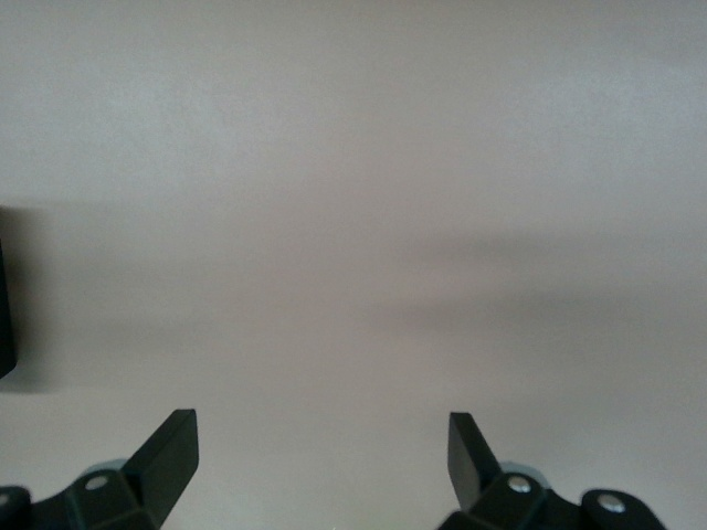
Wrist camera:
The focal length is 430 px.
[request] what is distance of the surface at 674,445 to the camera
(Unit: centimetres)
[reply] 59.3
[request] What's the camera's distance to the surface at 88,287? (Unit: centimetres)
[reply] 54.1
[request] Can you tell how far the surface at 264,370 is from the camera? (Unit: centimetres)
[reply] 56.7
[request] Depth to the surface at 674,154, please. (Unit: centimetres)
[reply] 50.6
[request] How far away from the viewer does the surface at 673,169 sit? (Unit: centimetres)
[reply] 51.0
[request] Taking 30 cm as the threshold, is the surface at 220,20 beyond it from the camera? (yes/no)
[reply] yes
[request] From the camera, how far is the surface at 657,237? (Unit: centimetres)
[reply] 52.9
